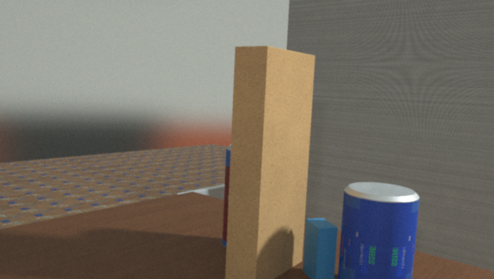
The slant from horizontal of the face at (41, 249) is 0 deg.
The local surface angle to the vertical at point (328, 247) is 0 deg.
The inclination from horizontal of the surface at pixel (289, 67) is 90 deg.
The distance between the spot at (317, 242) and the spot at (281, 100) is 15.6 cm.
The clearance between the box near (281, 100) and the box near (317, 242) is 1.4 cm.
